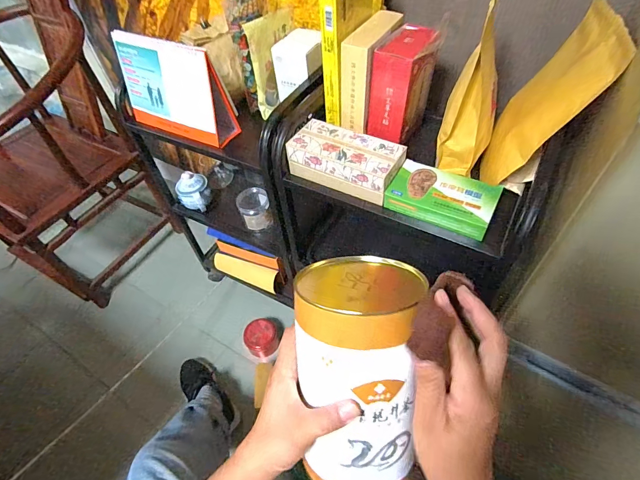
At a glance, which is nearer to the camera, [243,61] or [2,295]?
[243,61]

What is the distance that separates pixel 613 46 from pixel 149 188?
4.369 ft

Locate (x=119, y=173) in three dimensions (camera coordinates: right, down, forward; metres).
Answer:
(-0.667, -0.225, 1.188)

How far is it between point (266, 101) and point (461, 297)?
66.0 centimetres

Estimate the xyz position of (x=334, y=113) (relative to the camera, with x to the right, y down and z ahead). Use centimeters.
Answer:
(2.9, -25.3, 70.9)

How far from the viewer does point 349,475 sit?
32.1 centimetres

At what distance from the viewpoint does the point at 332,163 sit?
61.1 centimetres

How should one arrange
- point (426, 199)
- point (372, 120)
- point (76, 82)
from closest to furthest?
point (426, 199), point (372, 120), point (76, 82)

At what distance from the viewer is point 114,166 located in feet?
3.795

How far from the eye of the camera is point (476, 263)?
0.735m

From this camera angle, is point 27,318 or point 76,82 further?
point 27,318

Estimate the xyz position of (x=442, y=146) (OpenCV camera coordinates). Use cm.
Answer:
(21.5, -16.4, 62.3)

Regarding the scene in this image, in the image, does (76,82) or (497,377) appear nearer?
(497,377)

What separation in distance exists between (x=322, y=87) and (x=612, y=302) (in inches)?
33.92

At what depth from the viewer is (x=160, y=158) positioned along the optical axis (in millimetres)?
1484

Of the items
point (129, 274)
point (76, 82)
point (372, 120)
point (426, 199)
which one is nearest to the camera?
point (426, 199)

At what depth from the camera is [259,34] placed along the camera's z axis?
689mm

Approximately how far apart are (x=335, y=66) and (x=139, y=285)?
1141 mm

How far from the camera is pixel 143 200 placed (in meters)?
1.352

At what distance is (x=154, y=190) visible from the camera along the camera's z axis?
1.339 meters

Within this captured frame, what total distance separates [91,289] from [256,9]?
109.1 centimetres

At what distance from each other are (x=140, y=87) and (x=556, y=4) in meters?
0.823

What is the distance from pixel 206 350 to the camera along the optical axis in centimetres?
124.2
